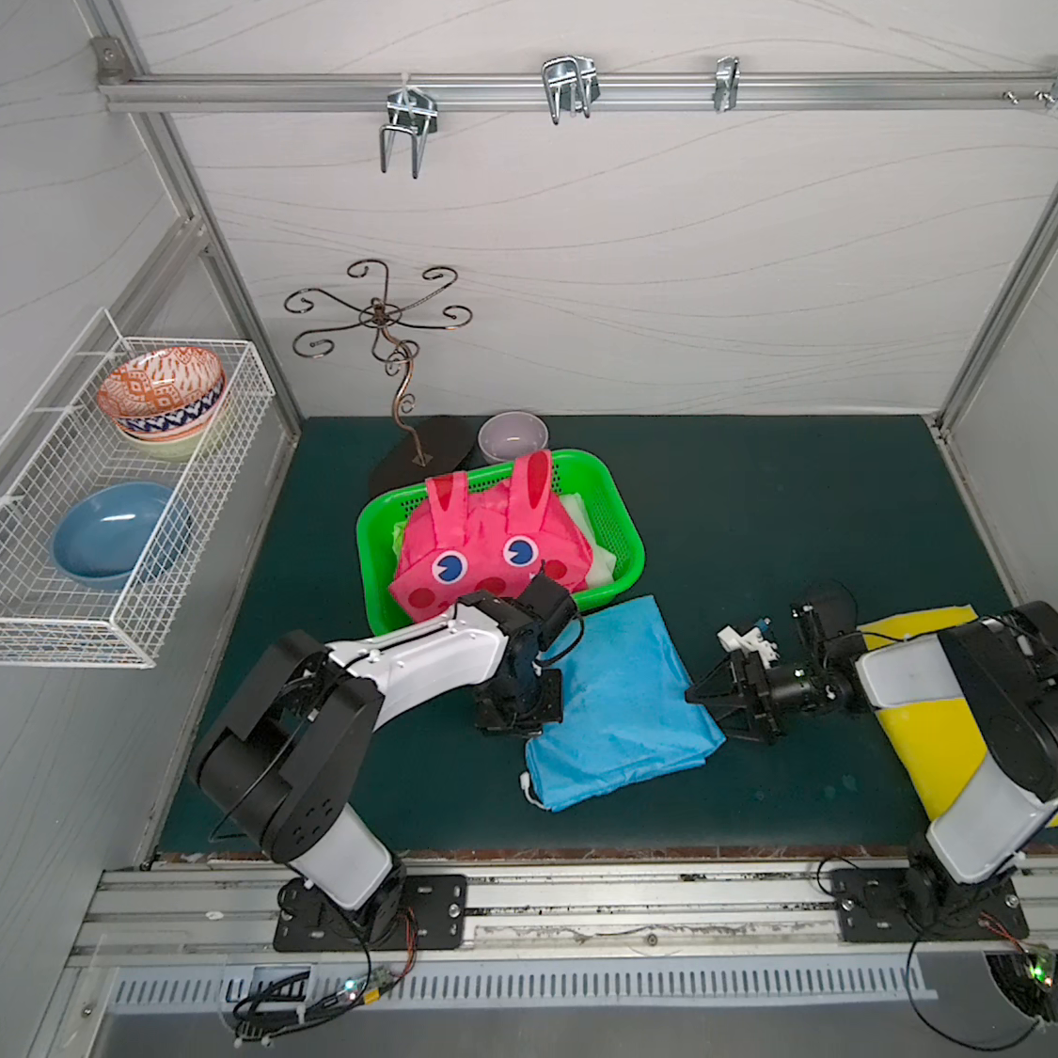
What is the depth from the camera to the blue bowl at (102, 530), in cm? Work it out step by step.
Edges: (79, 579), (124, 480)
True size ≈ 9.9 cm
Size in pixels = √((124 − 79)² + (579 − 480)²) = 109 px
Focal length ≈ 690 px
Depth = focal length × true size ÷ size in pixels = 690 × 9.9 ÷ 109 = 62.7 cm
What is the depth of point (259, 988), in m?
0.734
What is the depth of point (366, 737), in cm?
47.1
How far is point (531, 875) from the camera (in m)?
0.788
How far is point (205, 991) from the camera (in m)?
0.710
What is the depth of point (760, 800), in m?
0.833
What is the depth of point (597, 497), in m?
1.043
